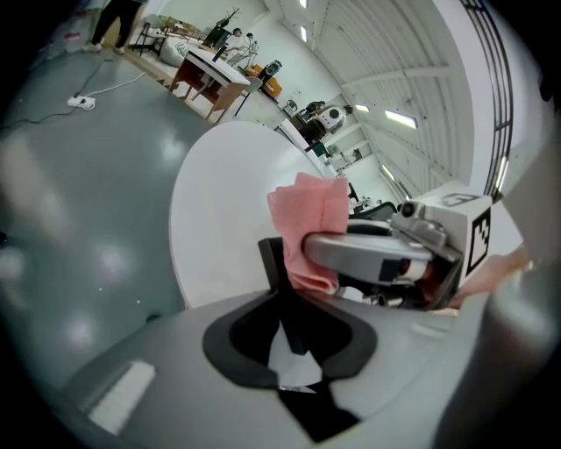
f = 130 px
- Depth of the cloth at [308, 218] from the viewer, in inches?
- 4.4 in
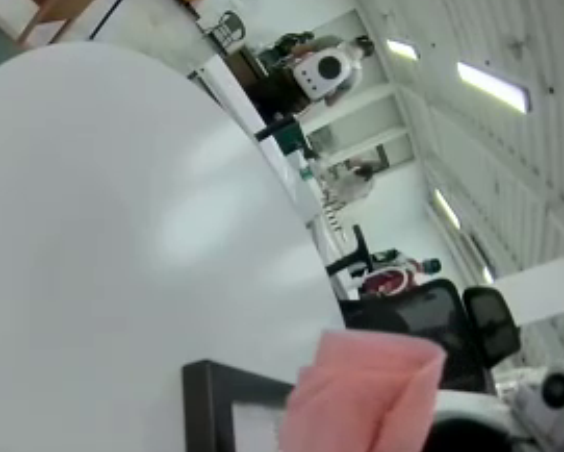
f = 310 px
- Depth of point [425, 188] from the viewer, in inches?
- 227.6 in
